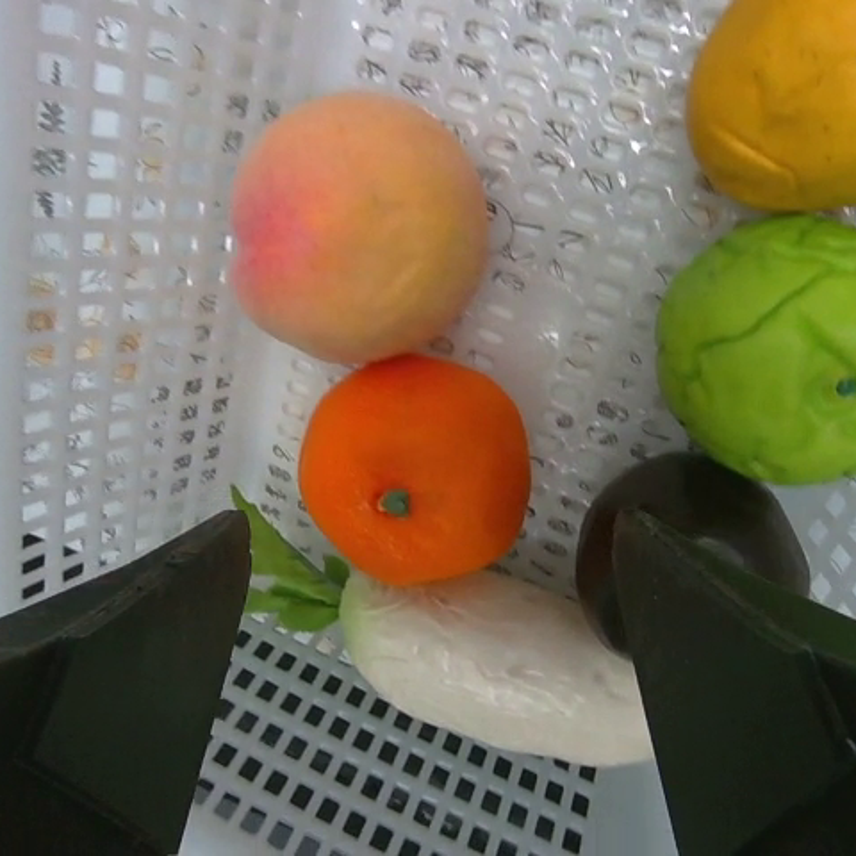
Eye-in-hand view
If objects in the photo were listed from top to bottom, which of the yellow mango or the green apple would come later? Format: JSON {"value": "the green apple"}
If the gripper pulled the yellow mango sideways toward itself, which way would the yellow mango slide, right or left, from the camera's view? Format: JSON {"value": "left"}
